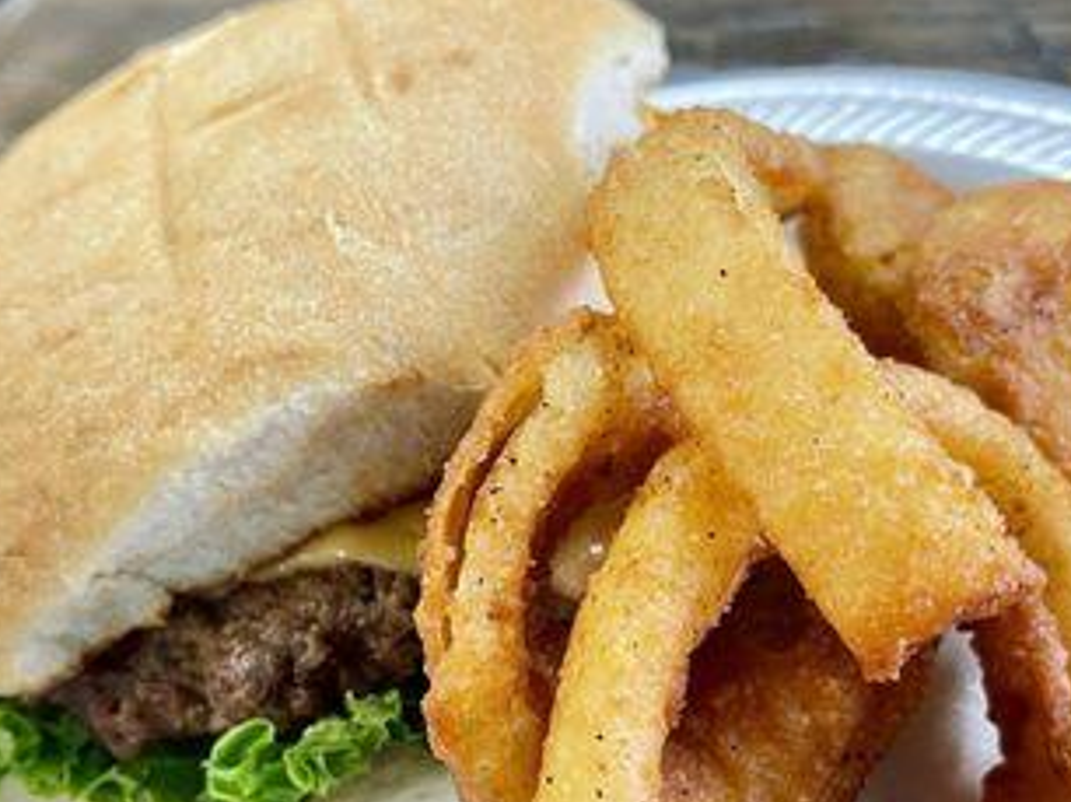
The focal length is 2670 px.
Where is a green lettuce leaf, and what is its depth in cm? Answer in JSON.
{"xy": [194, 775], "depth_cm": 35.5}
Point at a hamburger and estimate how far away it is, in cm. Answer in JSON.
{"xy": [232, 418], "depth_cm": 32.5}
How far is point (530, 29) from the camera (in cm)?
36.9
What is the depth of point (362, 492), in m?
0.342
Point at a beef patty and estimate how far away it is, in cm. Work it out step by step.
Position in the image: (250, 656)
Opposite edges: (57, 705), (411, 611)
Size in the image = √((411 − 57)² + (705 − 611)²) = 366 px
Real size ≈ 4.7 cm
Depth = focal length × real size / size in the image = 2670 × 4.7 / 366 = 34.3 cm
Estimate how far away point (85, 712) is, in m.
0.354
